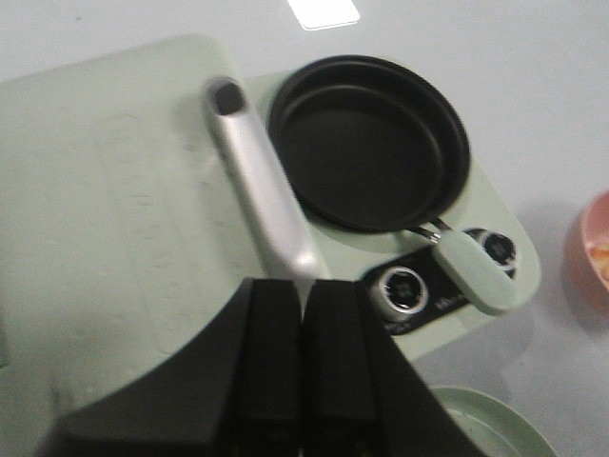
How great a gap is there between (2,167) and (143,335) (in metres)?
0.114

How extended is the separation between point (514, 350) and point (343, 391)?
374mm

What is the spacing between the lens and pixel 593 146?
0.540 metres

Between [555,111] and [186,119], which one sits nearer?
[186,119]

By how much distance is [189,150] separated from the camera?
0.273 m

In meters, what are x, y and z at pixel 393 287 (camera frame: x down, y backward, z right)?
(0.053, -0.309, 0.058)

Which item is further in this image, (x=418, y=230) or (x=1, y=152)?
(x=418, y=230)

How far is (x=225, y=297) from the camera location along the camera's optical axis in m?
0.258

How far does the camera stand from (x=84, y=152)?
0.256 metres

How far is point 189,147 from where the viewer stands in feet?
0.896

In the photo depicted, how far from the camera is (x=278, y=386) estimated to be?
78mm

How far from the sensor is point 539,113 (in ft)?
1.791

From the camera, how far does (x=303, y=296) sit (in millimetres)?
240

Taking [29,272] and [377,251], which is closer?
[29,272]

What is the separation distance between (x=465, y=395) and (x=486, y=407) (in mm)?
19

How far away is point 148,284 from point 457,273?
191mm

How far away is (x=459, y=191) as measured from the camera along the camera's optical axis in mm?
367

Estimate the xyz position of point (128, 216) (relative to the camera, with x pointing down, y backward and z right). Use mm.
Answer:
(5, -260, -98)

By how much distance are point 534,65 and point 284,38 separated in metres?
0.318

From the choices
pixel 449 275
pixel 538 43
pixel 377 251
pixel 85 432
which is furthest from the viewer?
pixel 538 43

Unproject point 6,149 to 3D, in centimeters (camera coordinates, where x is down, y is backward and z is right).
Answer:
(-3.0, -24.4, -15.5)

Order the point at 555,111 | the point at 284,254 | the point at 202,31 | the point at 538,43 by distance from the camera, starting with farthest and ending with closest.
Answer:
the point at 538,43 → the point at 555,111 → the point at 202,31 → the point at 284,254

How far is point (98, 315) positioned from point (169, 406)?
7.84 inches
